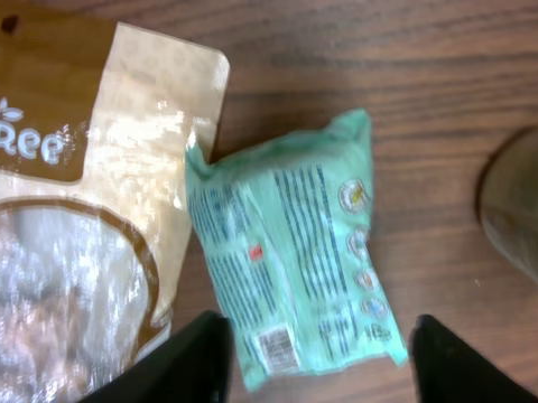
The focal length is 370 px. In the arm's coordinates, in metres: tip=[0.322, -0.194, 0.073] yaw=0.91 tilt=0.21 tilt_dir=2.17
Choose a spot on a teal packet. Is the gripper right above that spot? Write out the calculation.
Teal packet: at (280, 199)
Spot straight below the gripper: (308, 255)
Gap right in the image ~ -0.011 m
Gap up in the image ~ 0.023 m
Image right, in the arm's axes = (cos(yaw), sin(yaw)) = (cos(0.91), sin(0.91)) = (0.614, 0.790)
Image up, in the arm's axes = (-sin(yaw), cos(yaw)) = (-0.790, 0.614)
Move = gap right * image right + gap up * image up = -0.011 * (0.614, 0.790) + 0.023 * (-0.790, 0.614) = (-0.025, 0.005) m
Target = tip + move = (0.322, -0.194) + (-0.025, 0.005) = (0.297, -0.189) m
Distance to move = sqrt((-0.025)**2 + 0.005**2) = 0.025 m
Lined up (within 0.02 m)? 0.025 >= 0.02, so no
